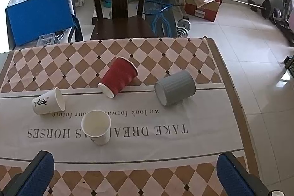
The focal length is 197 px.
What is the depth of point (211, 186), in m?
0.46
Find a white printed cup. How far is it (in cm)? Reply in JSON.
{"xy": [48, 102], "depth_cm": 52.4}
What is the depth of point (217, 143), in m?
0.53
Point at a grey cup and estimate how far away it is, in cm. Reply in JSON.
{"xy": [175, 88], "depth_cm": 54.1}
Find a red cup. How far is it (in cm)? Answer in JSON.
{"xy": [117, 77], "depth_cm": 56.8}
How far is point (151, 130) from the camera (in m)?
0.55
